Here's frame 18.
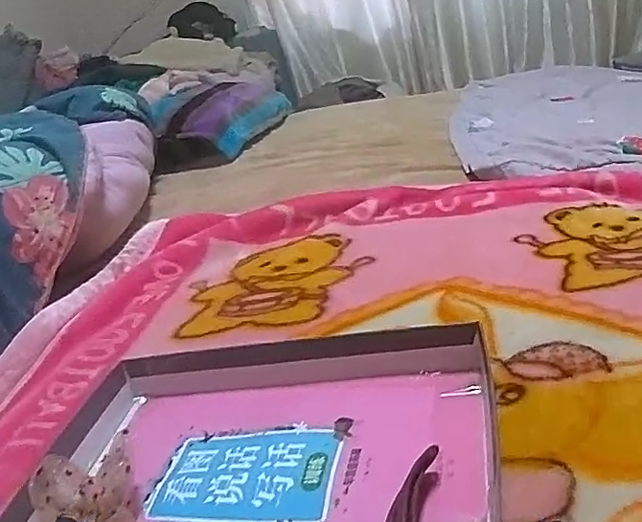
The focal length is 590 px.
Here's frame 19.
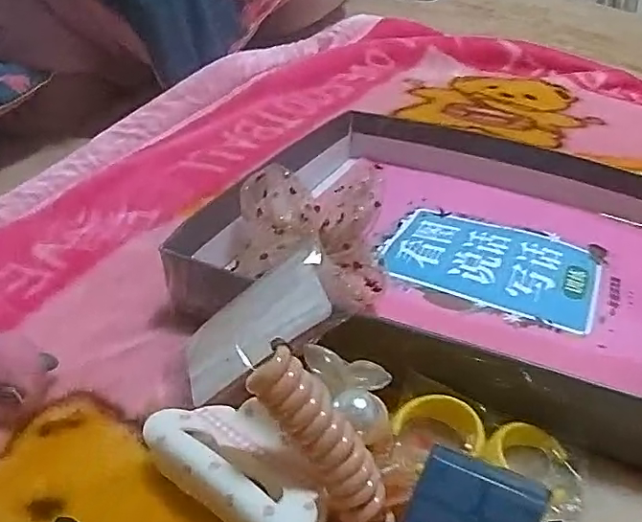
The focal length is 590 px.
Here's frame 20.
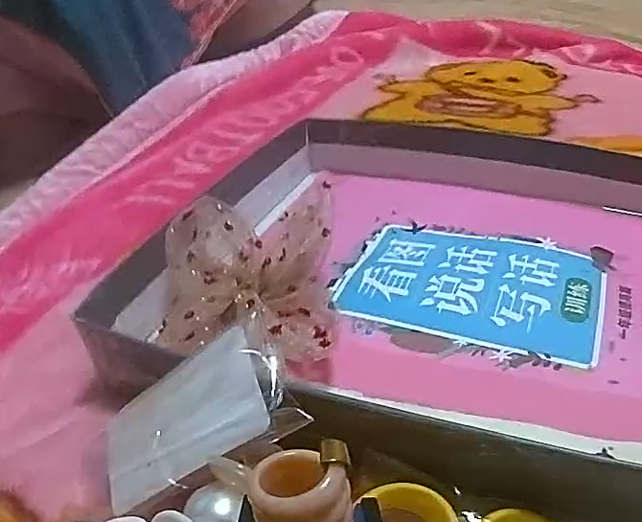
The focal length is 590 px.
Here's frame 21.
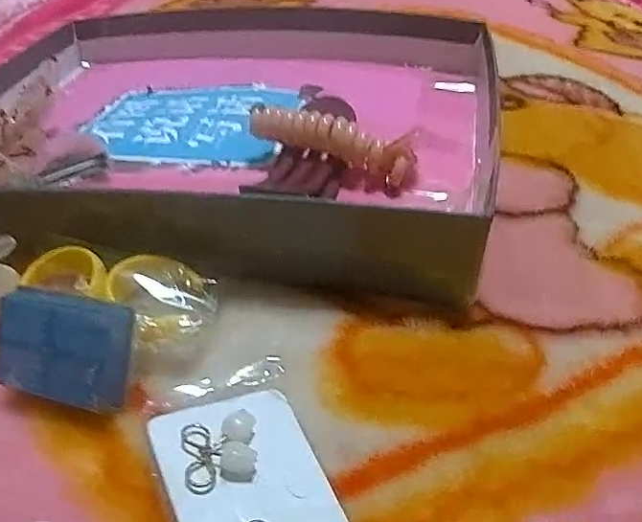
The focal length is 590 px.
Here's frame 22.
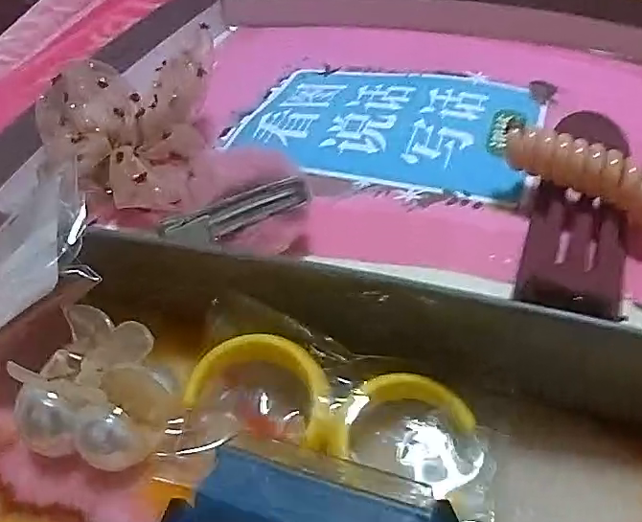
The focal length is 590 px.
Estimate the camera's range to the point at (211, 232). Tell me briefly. It's about 0.17 m away.
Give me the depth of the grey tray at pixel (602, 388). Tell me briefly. Somewhere near 0.13 m.
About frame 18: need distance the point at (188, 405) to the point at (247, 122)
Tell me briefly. Roughly 1.14 m.
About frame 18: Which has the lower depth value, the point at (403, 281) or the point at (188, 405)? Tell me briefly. The nearer one is the point at (188, 405).
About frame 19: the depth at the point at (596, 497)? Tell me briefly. About 0.20 m.
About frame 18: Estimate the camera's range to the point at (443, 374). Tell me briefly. That's 0.42 m.
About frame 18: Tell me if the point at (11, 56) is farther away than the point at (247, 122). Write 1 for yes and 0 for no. 1
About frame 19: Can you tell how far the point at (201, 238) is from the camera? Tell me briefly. Roughly 0.31 m.
